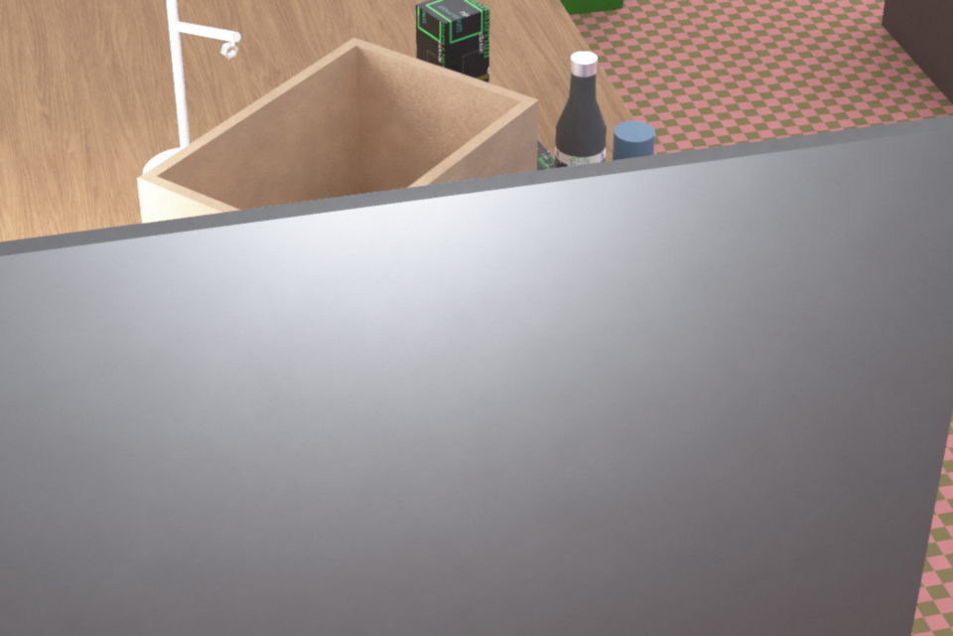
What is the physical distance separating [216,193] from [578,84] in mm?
437

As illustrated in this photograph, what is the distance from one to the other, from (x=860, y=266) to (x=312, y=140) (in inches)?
32.60

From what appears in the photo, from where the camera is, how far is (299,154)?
7.663ft

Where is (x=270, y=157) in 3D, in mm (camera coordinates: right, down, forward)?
(-235, -183, 2288)

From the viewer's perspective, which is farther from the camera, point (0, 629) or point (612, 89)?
point (612, 89)

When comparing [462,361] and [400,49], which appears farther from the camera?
[400,49]

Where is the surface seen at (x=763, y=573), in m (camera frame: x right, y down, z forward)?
(0.275, 0.245, 1.920)

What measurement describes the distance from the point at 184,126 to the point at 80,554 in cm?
90.3

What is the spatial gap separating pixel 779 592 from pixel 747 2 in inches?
112.60

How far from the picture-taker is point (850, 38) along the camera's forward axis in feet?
14.65

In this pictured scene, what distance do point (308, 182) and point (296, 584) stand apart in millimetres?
717

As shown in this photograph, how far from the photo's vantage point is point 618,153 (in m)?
2.50

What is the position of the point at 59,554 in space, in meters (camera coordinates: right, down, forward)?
(-0.351, 0.198, 1.687)

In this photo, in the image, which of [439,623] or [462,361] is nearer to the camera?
[462,361]

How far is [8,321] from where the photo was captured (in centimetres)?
154.2

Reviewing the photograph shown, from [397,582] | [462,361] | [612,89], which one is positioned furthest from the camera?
[612,89]

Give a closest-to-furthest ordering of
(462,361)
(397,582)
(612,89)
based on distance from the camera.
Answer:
(462,361) → (397,582) → (612,89)

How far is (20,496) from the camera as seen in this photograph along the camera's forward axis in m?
1.64

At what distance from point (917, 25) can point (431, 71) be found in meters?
2.28

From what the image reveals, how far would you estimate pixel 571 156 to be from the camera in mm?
2360

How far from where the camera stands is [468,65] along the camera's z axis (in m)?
2.51

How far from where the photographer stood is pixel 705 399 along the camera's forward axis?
5.812ft

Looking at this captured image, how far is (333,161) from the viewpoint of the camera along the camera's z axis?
7.878 ft
